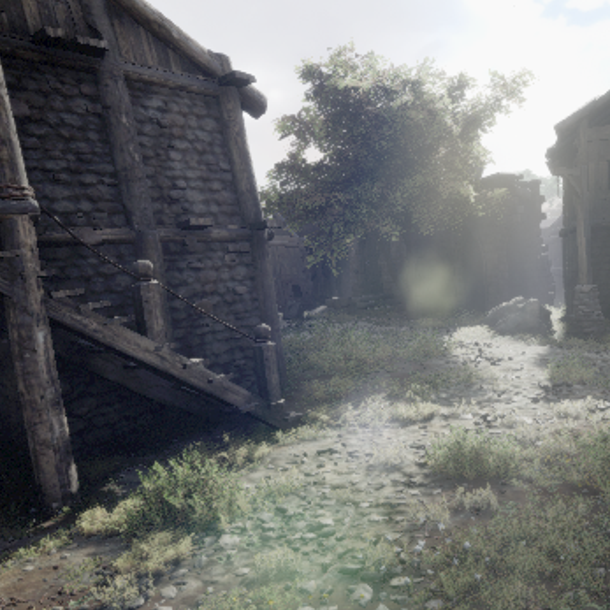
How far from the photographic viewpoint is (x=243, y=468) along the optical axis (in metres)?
8.15

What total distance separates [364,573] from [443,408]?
5.86 metres

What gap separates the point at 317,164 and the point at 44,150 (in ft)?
49.9

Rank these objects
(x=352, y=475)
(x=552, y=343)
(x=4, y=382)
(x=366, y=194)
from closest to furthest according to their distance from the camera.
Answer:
(x=352, y=475)
(x=4, y=382)
(x=552, y=343)
(x=366, y=194)

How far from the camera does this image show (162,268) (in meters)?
10.9

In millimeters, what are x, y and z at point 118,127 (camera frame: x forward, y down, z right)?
(10691, -2998, -3070)

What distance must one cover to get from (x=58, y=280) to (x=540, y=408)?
27.0 feet

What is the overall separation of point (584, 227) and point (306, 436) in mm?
11721

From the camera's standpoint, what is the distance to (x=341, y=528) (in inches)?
222

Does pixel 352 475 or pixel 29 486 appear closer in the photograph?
pixel 352 475

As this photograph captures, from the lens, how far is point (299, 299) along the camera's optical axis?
147 feet

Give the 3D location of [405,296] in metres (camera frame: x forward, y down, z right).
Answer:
(24.87, -0.36, 4.58)

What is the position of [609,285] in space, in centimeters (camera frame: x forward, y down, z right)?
(1961, -75, 1143)

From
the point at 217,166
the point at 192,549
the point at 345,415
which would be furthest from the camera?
the point at 217,166

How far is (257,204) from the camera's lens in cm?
1235

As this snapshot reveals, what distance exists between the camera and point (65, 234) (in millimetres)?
9997

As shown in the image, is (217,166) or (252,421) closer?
(252,421)

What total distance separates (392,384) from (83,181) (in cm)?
675

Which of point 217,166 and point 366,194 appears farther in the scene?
point 366,194

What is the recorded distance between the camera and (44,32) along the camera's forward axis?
963cm

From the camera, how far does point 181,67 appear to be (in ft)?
38.8

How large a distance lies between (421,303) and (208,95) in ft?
65.3

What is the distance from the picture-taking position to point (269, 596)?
4403 mm
